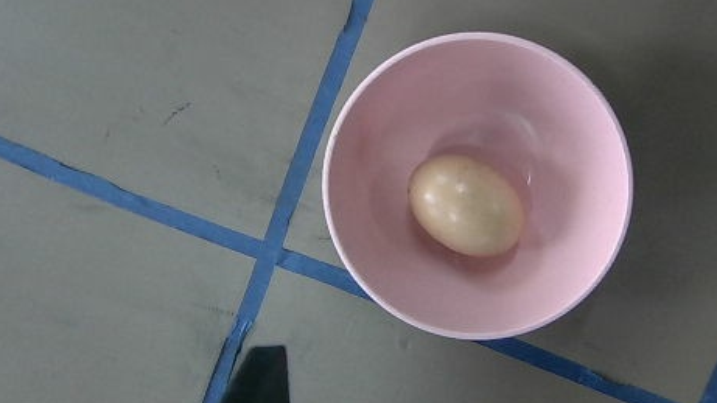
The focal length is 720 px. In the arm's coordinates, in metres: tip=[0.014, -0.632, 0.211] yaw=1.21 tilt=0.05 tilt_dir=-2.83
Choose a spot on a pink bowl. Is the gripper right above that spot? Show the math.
Pink bowl: pixel (500, 100)
Going straight down, the gripper lands at: (486, 202)
Offset right in the picture ≈ 0.007 m
Offset up in the picture ≈ 0.046 m
Picture right, in the arm's axes = (cos(yaw), sin(yaw)) = (cos(1.21), sin(1.21)) = (0.353, 0.936)
Picture up, in the arm's axes = (-sin(yaw), cos(yaw)) = (-0.936, 0.353)
Move = offset right × picture right + offset up × picture up = 0.007 × (0.353, 0.936) + 0.046 × (-0.936, 0.353) = (-0.041, 0.023) m
Target = tip + move = (0.014, -0.632) + (-0.041, 0.023) = (-0.027, -0.609) m
Distance to move = √((-0.041)² + 0.023²) = 0.047 m
Lined up (within 0.02 m)? 0.047 ≥ 0.02, so no
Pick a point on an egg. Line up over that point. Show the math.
Egg: pixel (462, 201)
Going straight down, the gripper lands at: (486, 202)
Offset right in the picture ≈ -0.012 m
Offset up in the picture ≈ 0.000 m
Picture right, in the arm's axes = (cos(yaw), sin(yaw)) = (cos(1.21), sin(1.21)) = (0.353, 0.936)
Picture up, in the arm's axes = (-sin(yaw), cos(yaw)) = (-0.936, 0.353)
Move = offset right × picture right + offset up × picture up = -0.012 × (0.353, 0.936) + 0.000 × (-0.936, 0.353) = (-0.004, -0.011) m
Target = tip + move = (0.014, -0.632) + (-0.004, -0.011) = (0.010, -0.643) m
Distance to move = √((-0.004)² + (-0.011)²) = 0.012 m
Already lined up (within 0.02 m)? 0.012 < 0.02, so yes
